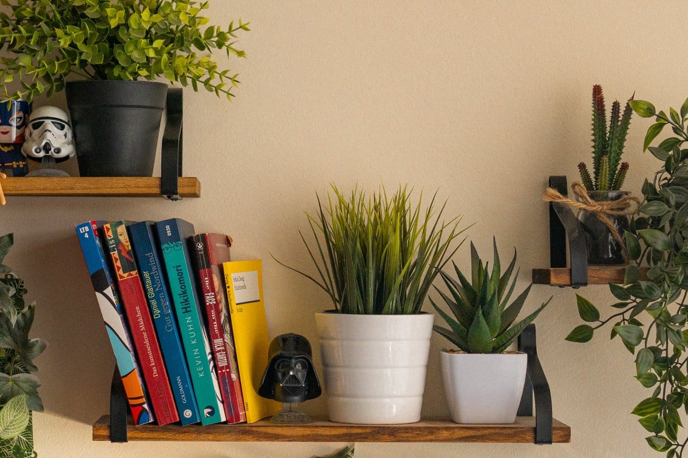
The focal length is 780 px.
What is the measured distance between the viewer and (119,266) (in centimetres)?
105

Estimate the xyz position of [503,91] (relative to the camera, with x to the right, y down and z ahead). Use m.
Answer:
(0.24, -0.21, 1.22)

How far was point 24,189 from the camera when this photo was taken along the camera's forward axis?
105 cm

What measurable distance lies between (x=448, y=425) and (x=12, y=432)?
2.00 ft

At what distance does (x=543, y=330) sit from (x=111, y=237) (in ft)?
2.14

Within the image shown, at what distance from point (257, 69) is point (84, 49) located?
0.89 feet

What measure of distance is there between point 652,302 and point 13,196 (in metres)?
0.94

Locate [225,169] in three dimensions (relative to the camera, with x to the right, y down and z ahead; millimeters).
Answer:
(-182, -91, 1198)

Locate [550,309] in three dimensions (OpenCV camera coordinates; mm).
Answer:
(315, 123, 1206)

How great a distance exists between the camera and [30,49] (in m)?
1.06

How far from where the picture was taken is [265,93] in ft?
3.95

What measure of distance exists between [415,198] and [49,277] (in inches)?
22.6

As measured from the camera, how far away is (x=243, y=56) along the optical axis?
1.14 m

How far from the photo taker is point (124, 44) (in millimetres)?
1038

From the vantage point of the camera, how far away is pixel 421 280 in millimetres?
1159

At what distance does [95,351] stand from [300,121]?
47 cm

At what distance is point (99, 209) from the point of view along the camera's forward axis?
3.89 ft

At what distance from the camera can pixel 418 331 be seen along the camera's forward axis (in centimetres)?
108
